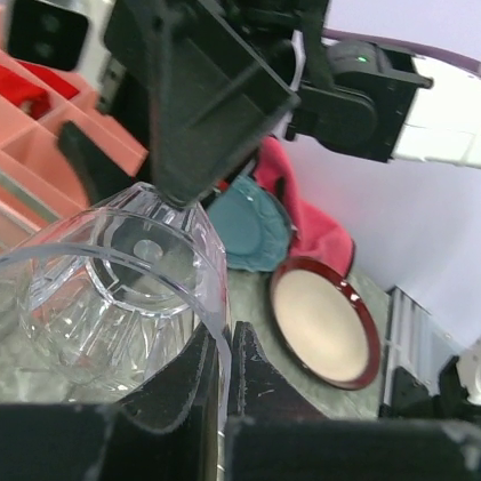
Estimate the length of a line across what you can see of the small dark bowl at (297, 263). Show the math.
True size ≈ 20.0 cm
Opposite edges: (282, 264), (366, 385)
Apparent size = √((366 - 282)² + (385 - 264)²) = 147 px
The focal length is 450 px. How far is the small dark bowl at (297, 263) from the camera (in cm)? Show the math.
Distance from the camera = focal length · true size / apparent size = 450 · 20.0 / 147 = 61.2 cm
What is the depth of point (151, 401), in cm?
8.0
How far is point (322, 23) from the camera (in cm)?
25.9
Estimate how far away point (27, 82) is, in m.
0.46
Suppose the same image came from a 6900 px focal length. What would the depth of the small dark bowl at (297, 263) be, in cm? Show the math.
Distance from the camera = focal length · true size / apparent size = 6900 · 20.0 / 147 = 938.8 cm
